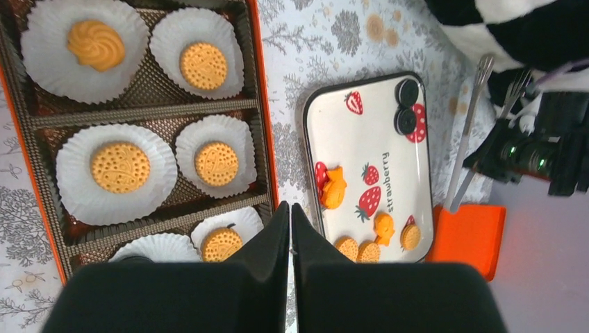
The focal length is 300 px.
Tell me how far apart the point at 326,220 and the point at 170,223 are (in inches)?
9.15

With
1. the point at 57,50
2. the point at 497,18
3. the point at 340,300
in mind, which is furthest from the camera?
the point at 497,18

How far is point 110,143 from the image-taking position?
0.270m

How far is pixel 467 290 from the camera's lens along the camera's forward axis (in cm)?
3.2

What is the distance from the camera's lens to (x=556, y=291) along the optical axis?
2.236 ft

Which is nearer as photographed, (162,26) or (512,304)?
(162,26)

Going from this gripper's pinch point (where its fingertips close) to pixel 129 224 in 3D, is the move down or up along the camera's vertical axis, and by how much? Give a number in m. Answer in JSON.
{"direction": "down", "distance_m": 0.032}

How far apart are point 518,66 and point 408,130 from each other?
19.7 cm

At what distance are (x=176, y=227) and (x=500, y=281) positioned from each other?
843mm

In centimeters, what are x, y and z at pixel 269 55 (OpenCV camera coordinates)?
(-3.3, -13.9, 36.4)

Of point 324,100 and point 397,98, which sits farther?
point 397,98

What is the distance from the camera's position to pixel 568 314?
2.168 feet

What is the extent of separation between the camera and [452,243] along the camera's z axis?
65.8cm

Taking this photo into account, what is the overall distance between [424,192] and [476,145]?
0.226 metres

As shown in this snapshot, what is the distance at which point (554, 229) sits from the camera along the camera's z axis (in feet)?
2.283

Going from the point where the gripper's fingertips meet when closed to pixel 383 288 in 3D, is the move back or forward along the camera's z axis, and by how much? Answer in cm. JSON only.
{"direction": "back", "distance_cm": 11.7}

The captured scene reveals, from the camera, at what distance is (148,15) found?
276 mm

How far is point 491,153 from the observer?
1.562 feet

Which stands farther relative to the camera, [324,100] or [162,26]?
[324,100]

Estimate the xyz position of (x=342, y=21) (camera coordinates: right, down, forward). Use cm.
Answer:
(6.6, -20.9, 42.0)

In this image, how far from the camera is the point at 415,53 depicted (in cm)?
51.8

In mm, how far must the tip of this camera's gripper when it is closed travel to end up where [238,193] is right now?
199

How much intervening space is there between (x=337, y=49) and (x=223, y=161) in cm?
23.1

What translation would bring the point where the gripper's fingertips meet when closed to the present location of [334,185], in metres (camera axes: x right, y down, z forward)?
(0.057, 0.004, 0.276)

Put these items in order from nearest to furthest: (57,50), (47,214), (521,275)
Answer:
(47,214) < (57,50) < (521,275)

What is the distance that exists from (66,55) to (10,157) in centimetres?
9.7

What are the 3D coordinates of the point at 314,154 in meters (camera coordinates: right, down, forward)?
(0.025, -0.021, 0.416)
